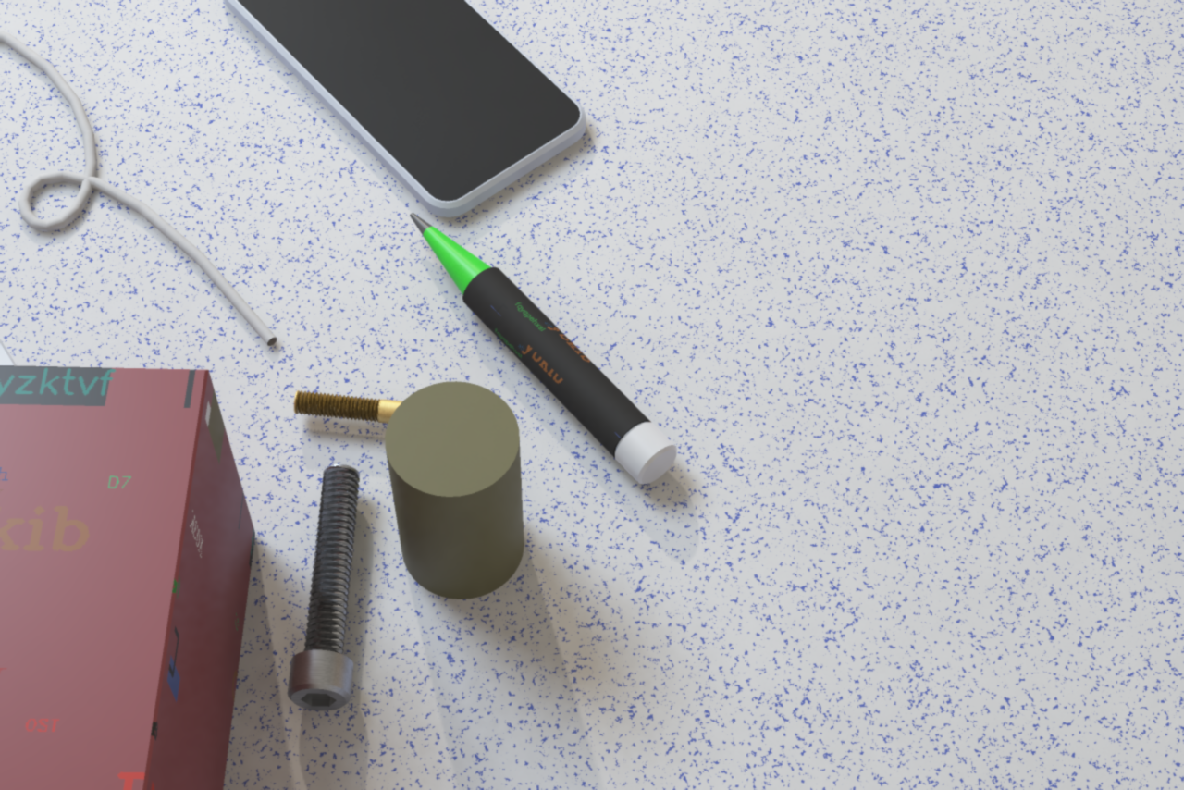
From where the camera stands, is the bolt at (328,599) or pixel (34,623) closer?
pixel (34,623)
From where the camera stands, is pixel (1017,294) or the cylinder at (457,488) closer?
the cylinder at (457,488)
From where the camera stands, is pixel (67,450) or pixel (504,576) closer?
pixel (67,450)
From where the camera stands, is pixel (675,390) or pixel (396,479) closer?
pixel (396,479)
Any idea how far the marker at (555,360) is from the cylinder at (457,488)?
9.4 centimeters
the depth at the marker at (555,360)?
63.7 centimeters
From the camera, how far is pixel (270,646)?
59.9 centimeters
